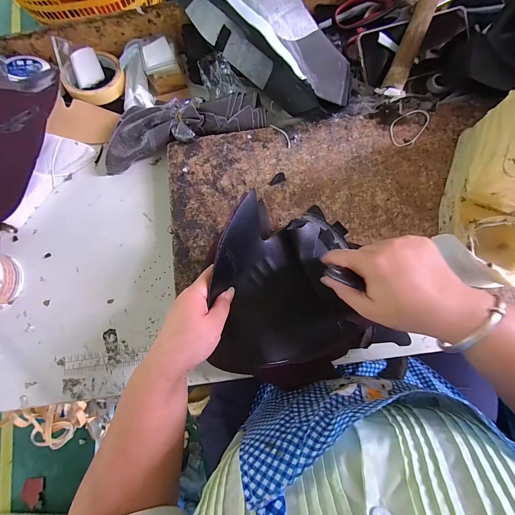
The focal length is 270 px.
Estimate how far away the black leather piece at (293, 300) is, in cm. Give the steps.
Edge pixels: (218, 342), (410, 342)
True size ≈ 21.9 cm
Size in pixels = 410 - 218 = 192 px
Depth = focal length * true size / size in pixels = 270 * 21.9 / 192 = 30.8 cm
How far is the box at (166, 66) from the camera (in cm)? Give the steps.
Edge pixels: (152, 40), (171, 92)
True size ≈ 8.8 cm
Size in pixels = sqrt((171 - 152)^2 + (92 - 40)^2) = 55 px
Depth = focal length * true size / size in pixels = 270 * 8.8 / 55 = 43.2 cm
